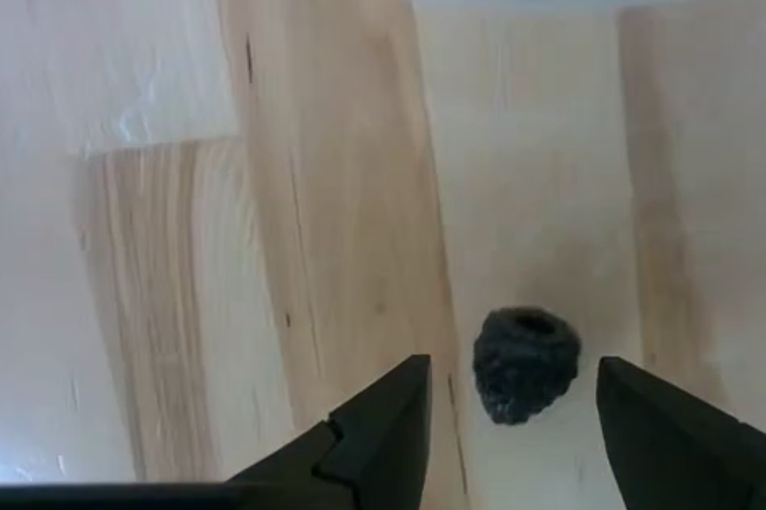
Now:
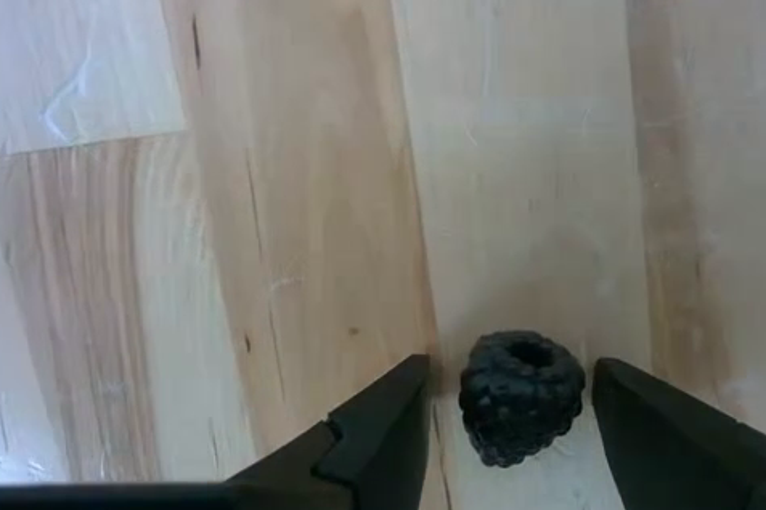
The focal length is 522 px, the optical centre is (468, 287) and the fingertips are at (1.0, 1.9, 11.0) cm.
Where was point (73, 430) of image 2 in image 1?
[134, 396]
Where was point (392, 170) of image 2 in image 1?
[416, 171]
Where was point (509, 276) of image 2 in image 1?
[516, 259]
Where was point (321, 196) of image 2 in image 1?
[352, 191]
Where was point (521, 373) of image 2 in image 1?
[527, 338]
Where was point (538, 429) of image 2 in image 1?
[541, 388]
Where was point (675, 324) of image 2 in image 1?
[661, 303]
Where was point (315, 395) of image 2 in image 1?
[348, 367]
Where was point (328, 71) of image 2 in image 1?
[360, 86]
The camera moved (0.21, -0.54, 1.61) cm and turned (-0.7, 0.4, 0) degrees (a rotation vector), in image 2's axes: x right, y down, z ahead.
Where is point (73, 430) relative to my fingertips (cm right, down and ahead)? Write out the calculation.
Same point in image 1: (134, 396)
Lens distortion: small
With the camera's turn undone = (134, 396) rotated by (0.7, -0.4, 0) degrees = (130, 390)
Disparity in x = 130 - 73 = 57 px
Pixels from centre = 130 - 468 = -338 px
Depth = (focal length * move right - pixels from centre * move ahead) / disparity = (522 * 0.21 - (-338) * 1.61) / 57 = (109.62 - (-544.18)) / 57 = 653.8 / 57 = 11.5 cm
Right of the camera ~ -8.9 cm
Down from the camera ~ 3.2 cm
From the fingertips = (right, down, depth) - fingertips = (-8.9, 3.2, 11.5) - (1.0, 1.9, 11.0) = (-9.9, 1.3, 0.5) cm
Between the fingers? no
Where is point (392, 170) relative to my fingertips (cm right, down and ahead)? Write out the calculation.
Same point in image 1: (416, 171)
Lens distortion: small
With the camera's turn undone = (416, 171) rotated by (0.7, -0.4, 0) degrees = (412, 164)
Disparity in x = 412 - 392 = 20 px
Pixels from centre = 412 - 468 = -56 px
Depth = (focal length * move right - pixels from centre * move ahead) / disparity = (522 * 0.21 - (-56) * 1.61) / 20 = (109.62 - (-90.16)) / 20 = 199.78 / 20 = 10.0 cm
Right of the camera = (x - centre x) * depth / focal length = (392 - 468) * 10.0 / 522 = -1.5 cm
Down from the camera = (y - centre y) * depth / focal length = (170 - 287) * 10.0 / 522 = -2.2 cm
From the fingertips = (right, down, depth) - fingertips = (-1.5, -2.2, 10.0) - (1.0, 1.9, 11.0) = (-2.5, -4.1, -1.0) cm
Between the fingers? no
